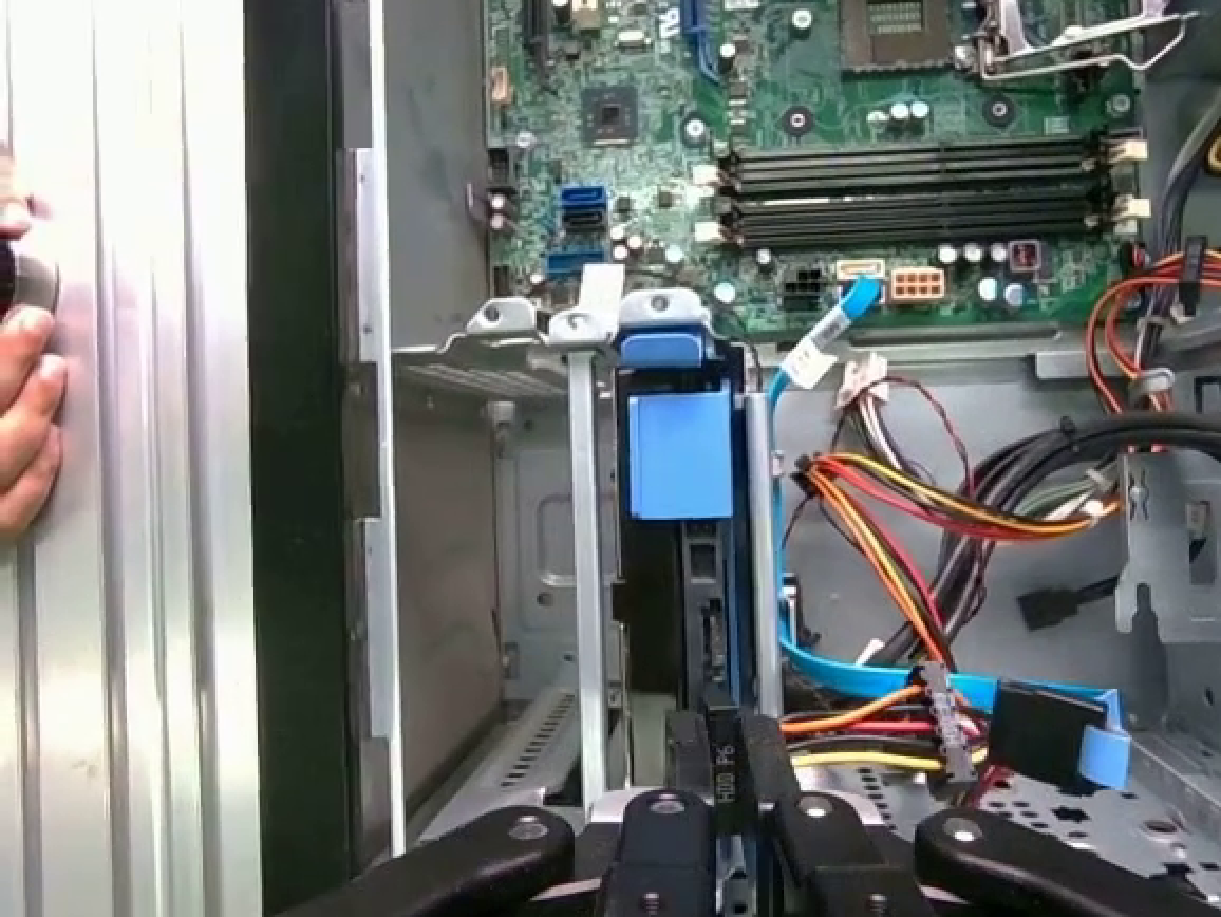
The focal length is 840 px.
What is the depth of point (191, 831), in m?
0.35
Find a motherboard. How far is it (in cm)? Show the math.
Location: (748, 110)
Edge pixels: (489, 125), (1131, 125)
Apparent span = 1131 - 489 = 642 px
Physical span ≈ 24.2 cm
Depth = focal length * physical span / apparent span = 840 * 24.2 / 642 = 31.7 cm
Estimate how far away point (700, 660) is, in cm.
17.9
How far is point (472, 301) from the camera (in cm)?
30.6
